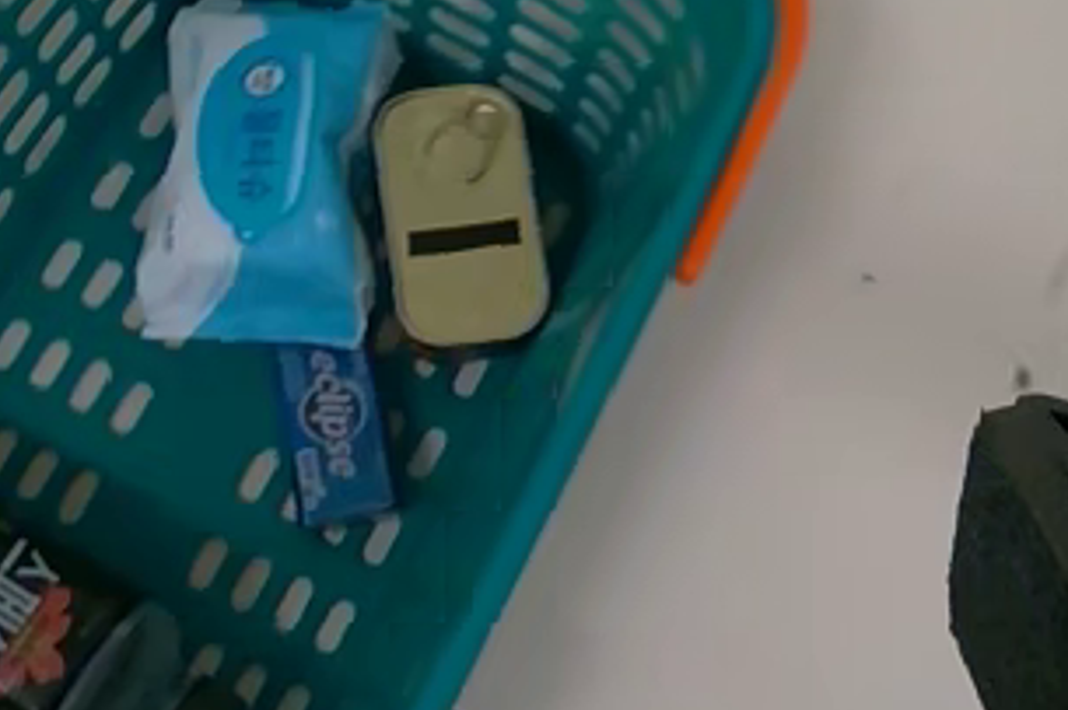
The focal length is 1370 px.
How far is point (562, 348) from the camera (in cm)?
39.5
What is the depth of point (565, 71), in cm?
51.5
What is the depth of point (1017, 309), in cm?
43.0
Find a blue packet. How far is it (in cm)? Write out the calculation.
Position in the image: (257, 253)
Endpoints: (248, 339), (285, 6)
Apparent span = sqrt((285 - 248)^2 + (339 - 6)^2) = 335 px
Physical span ≈ 12.8 cm
Distance from the camera = focal length * physical span / apparent span = 1370 * 12.8 / 335 = 52.3 cm
